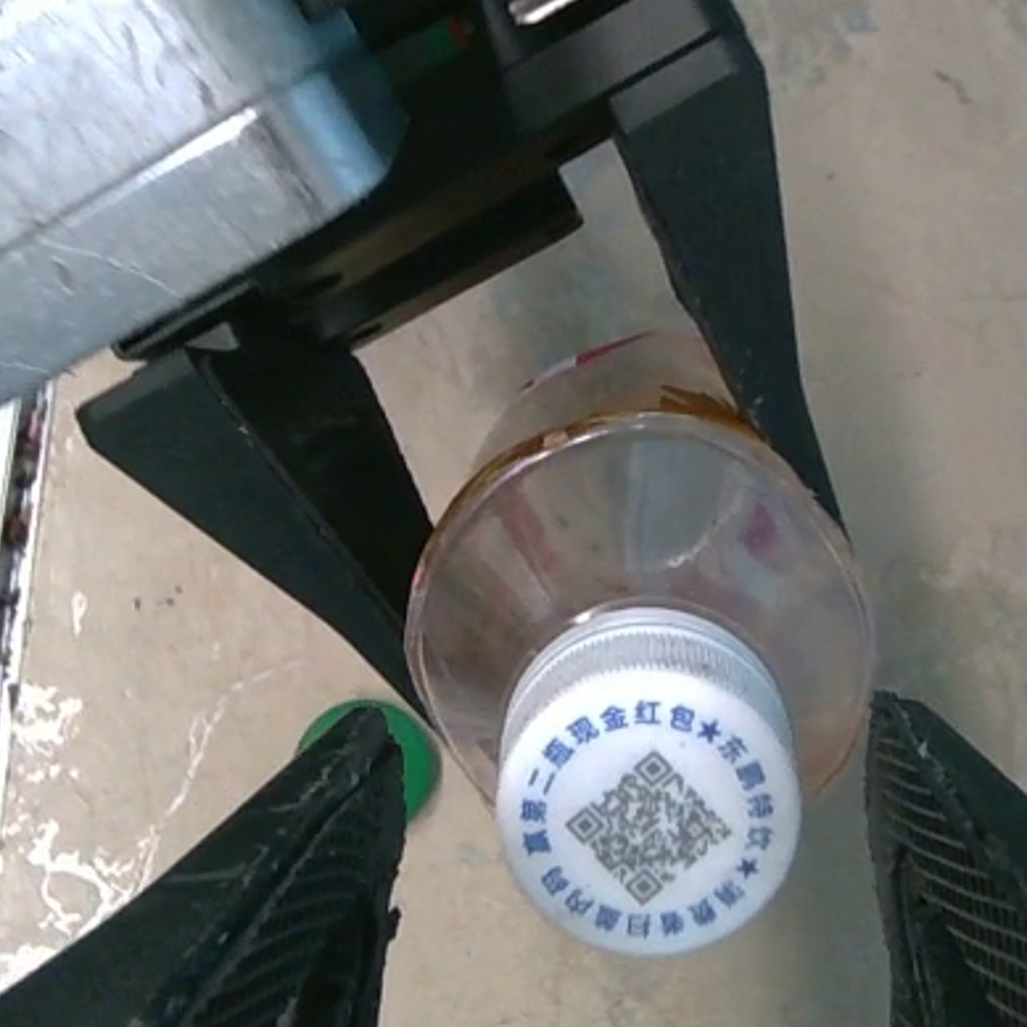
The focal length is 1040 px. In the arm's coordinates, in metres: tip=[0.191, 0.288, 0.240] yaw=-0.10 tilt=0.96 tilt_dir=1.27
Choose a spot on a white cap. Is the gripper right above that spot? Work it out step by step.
White cap: at (650, 782)
Going straight down, the gripper lands at: (634, 758)
Gap right in the picture: about 0.002 m
Gap up in the picture: about -0.002 m
Picture right, in the arm's axes = (cos(yaw), sin(yaw)) = (cos(-0.10), sin(-0.10)) = (0.995, -0.100)
Picture up, in the arm's axes = (-sin(yaw), cos(yaw)) = (0.100, 0.995)
Move = gap right * picture right + gap up * picture up = 0.002 * (0.995, -0.100) + (-0.002) * (0.100, 0.995) = (0.002, -0.002) m
Target = tip + move = (0.191, 0.288) + (0.002, -0.002) = (0.193, 0.286) m
Distance to move = sqrt(0.002^2 + (-0.002)^2) = 0.003 m
Lined up (within 0.02 m)? 0.003 < 0.02, so yes
